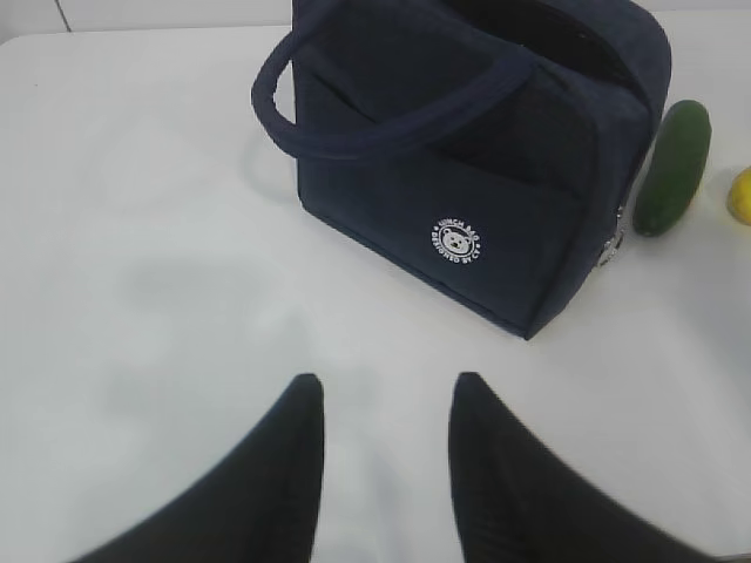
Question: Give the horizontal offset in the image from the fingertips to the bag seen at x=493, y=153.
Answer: 5.8 cm right, more or less.

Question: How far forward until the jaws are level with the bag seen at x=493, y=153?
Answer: I'd say 20.4 cm.

